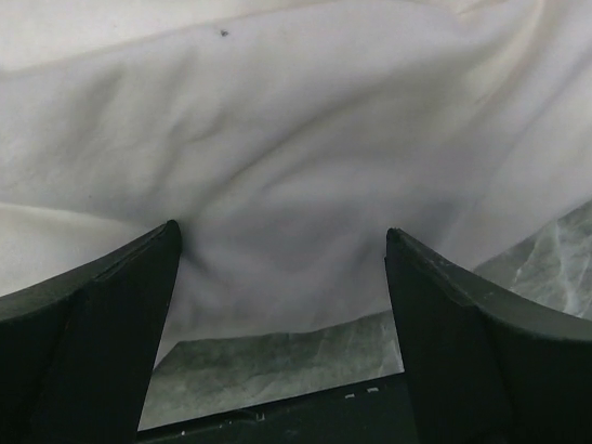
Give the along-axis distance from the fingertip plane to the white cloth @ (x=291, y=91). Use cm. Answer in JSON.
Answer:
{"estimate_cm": 3.1}
